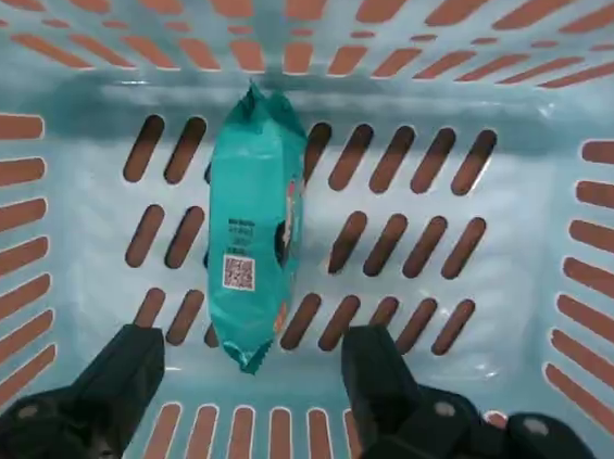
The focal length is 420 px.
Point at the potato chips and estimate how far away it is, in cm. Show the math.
Position in the image: (252, 231)
Edges: (246, 372), (258, 89)
Size in pixels = sqrt((258 - 246)^2 + (372 - 89)^2) = 283 px
Actual size: about 12.3 cm
Distance from the camera = focal length * actual size / size in pixels = 420 * 12.3 / 283 = 18.3 cm
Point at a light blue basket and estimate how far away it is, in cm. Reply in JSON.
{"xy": [541, 220], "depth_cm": 22.2}
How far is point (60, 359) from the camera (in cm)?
22.2
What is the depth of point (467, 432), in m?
0.085
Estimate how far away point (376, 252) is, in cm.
22.9
